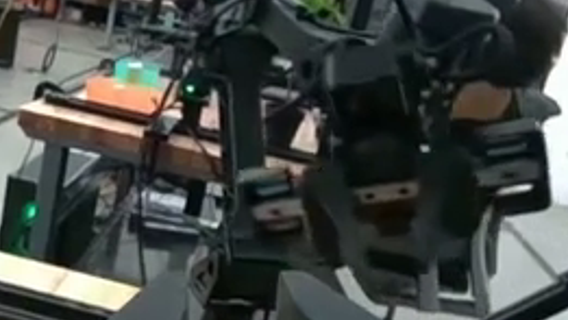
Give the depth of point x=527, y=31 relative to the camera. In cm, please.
~48.6 centimetres
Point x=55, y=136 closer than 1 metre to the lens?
no
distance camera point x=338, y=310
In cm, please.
~9.2 centimetres
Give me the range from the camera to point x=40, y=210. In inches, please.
~75.7 inches
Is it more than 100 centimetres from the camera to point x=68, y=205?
yes
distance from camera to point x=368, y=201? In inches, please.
~18.2 inches
